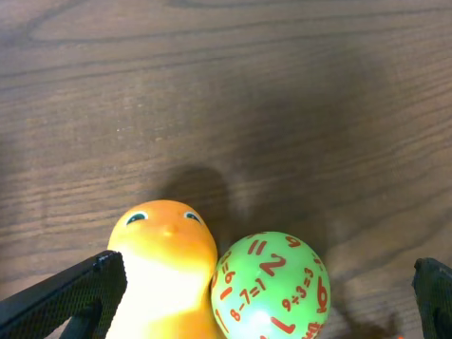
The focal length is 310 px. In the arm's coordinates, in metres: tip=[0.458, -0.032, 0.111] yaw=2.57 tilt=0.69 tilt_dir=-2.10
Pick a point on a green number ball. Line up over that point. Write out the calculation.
Green number ball: pixel (270, 287)
Going straight down, the gripper lands at: (270, 269)
Gap right in the image ≈ 0.000 m
Gap up in the image ≈ -0.007 m
Image right, in the arm's axes = (cos(yaw), sin(yaw)) = (cos(2.57), sin(2.57)) = (-0.841, 0.541)
Image up, in the arm's axes = (-sin(yaw), cos(yaw)) = (-0.541, -0.841)
Move = gap right × image right + gap up × image up = 0.000 × (-0.841, 0.541) + (-0.007) × (-0.541, -0.841) = (0.004, 0.006) m
New position = tip + move = (0.458, -0.032) + (0.004, 0.006) = (0.462, -0.026) m
Length of the move = √(0.004² + 0.006²) = 0.007 m
Lined up before the move (within 0.02 m)? 0.007 < 0.02, so yes
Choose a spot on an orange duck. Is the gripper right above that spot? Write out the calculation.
Orange duck: pixel (163, 268)
Going straight down, the gripper lands at: (270, 269)
Gap right in the image ≈ -0.052 m
Gap up in the image ≈ 0.000 m
Image right, in the arm's axes = (cos(yaw), sin(yaw)) = (cos(2.57), sin(2.57)) = (-0.841, 0.541)
Image up, in the arm's axes = (-sin(yaw), cos(yaw)) = (-0.541, -0.841)
Move = gap right × image right + gap up × image up = -0.052 × (-0.841, 0.541) + 0.000 × (-0.541, -0.841) = (0.044, -0.028) m
New position = tip + move = (0.458, -0.032) + (0.044, -0.028) = (0.502, -0.060) m
Length of the move = √(0.044² + (-0.028)²) = 0.052 m
Lined up (within 0.02 m)? 0.052 ≥ 0.02, so no
